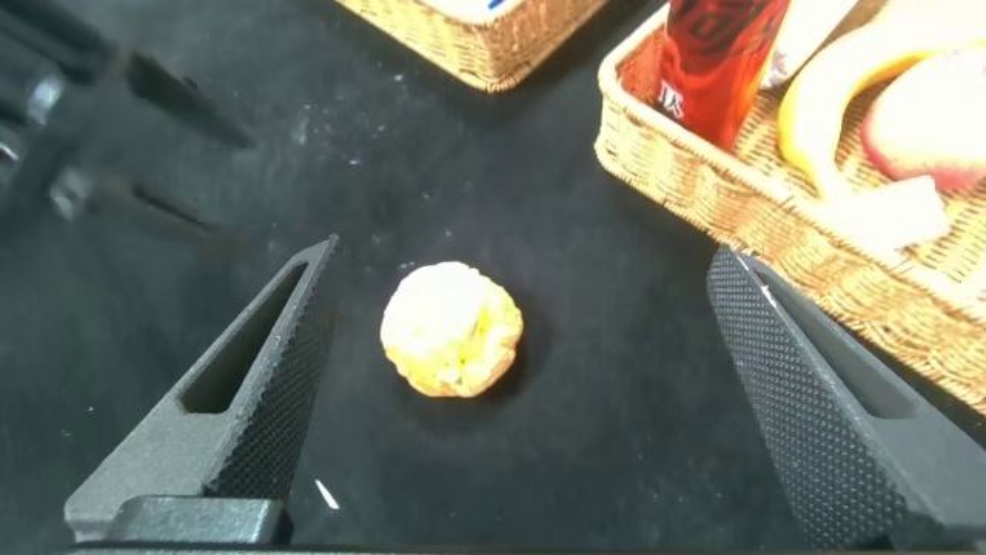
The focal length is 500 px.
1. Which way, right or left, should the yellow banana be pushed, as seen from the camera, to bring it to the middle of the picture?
Left
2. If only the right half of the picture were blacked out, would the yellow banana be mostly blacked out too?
Yes
